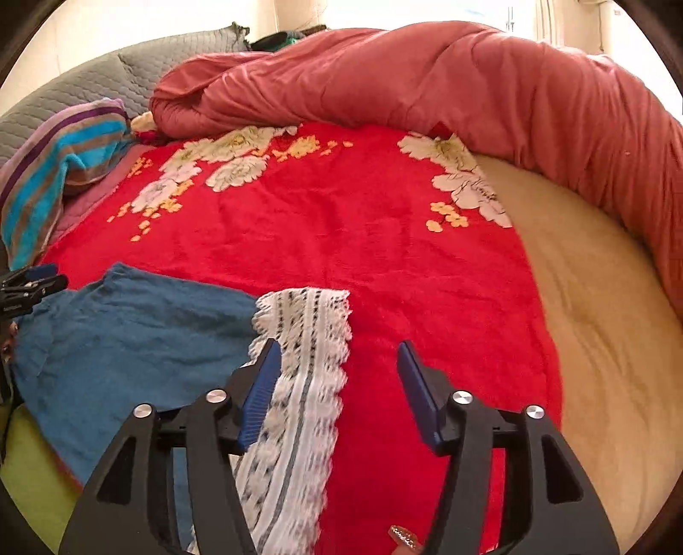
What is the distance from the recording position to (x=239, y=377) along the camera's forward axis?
85mm

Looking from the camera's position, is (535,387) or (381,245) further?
(381,245)

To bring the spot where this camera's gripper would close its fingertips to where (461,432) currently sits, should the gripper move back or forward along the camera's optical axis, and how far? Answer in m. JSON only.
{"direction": "back", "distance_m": 0.069}

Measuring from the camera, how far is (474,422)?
0.060 meters

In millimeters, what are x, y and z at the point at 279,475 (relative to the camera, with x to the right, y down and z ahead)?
(-30, 98, 103)

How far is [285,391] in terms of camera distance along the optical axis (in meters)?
0.135

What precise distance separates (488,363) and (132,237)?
45.3cm

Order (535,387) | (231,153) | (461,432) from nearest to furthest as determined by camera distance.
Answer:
(461,432) < (535,387) < (231,153)

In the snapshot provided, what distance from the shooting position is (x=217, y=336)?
17.7cm

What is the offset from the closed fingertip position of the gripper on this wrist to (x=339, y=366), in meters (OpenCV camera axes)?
(-0.001, 0.012, 0.014)

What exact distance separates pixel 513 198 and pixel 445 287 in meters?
0.226

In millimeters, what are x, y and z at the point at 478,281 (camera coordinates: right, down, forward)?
(111, 1, 188)

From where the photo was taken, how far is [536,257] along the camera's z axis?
215 millimetres

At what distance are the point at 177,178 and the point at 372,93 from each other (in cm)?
40.5

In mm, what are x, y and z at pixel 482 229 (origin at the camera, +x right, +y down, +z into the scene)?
(142, -51, 230)

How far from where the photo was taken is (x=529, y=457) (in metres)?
0.043

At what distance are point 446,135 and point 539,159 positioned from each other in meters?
0.181

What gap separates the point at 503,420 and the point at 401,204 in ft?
0.795

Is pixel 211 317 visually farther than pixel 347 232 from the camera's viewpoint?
No

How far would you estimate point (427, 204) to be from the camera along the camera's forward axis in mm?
263

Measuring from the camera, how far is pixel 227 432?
0.200ft

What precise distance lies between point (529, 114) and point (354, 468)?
523mm

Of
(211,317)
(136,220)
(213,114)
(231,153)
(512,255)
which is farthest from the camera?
(213,114)

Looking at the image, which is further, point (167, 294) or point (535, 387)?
point (167, 294)

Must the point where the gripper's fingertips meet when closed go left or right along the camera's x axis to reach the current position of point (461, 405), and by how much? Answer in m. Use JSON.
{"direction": "right", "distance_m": 0.037}

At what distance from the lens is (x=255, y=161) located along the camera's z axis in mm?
397

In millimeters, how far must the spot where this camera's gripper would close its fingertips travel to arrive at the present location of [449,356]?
72
